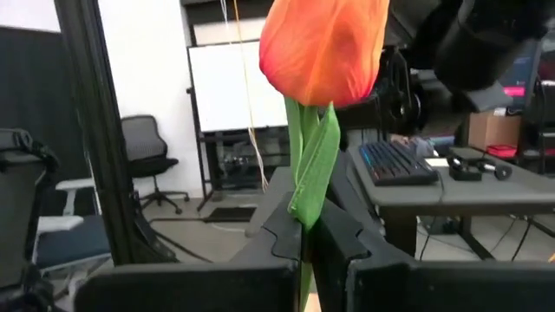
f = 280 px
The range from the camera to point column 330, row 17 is 0.075 meters.
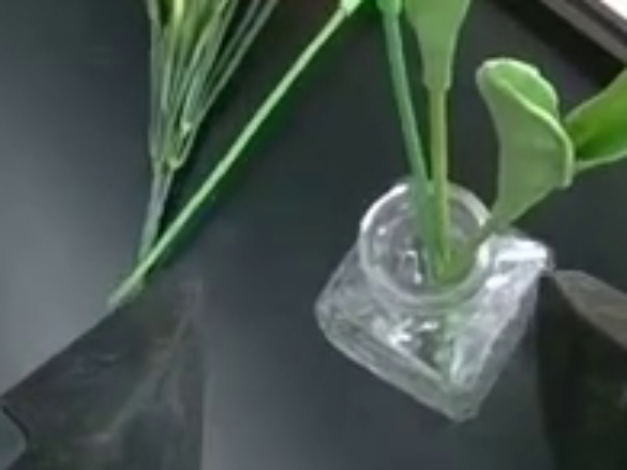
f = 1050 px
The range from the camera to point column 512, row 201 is 0.278 meters.
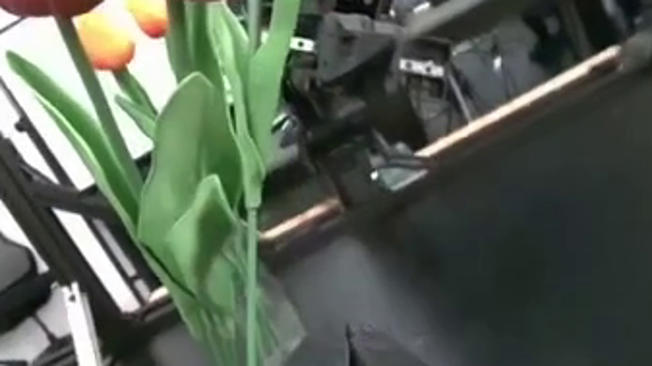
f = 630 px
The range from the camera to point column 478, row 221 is 0.611 meters.
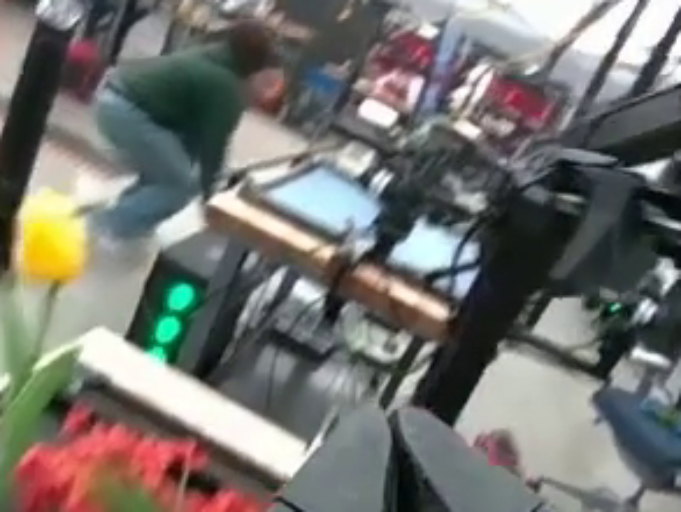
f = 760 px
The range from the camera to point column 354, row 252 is 1.816 meters.
